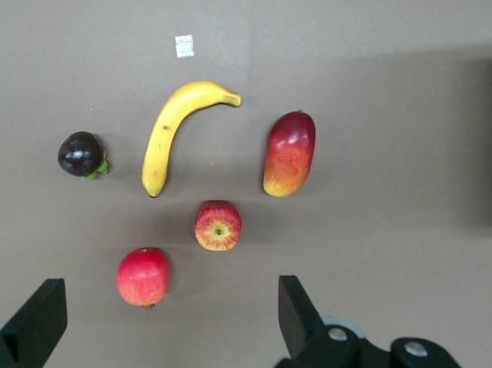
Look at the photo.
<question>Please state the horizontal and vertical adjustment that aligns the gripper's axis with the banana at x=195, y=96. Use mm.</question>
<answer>Right by 8 mm and up by 105 mm</answer>
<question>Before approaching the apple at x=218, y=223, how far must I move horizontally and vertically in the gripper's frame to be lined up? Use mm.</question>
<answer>Right by 38 mm and down by 66 mm</answer>
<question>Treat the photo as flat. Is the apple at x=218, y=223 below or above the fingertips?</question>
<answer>Above</answer>
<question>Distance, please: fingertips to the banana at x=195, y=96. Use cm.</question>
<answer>35.1 cm</answer>
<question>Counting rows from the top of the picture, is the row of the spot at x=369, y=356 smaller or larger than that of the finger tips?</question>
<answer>Larger</answer>
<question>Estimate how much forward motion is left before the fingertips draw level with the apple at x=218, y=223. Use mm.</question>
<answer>315 mm</answer>
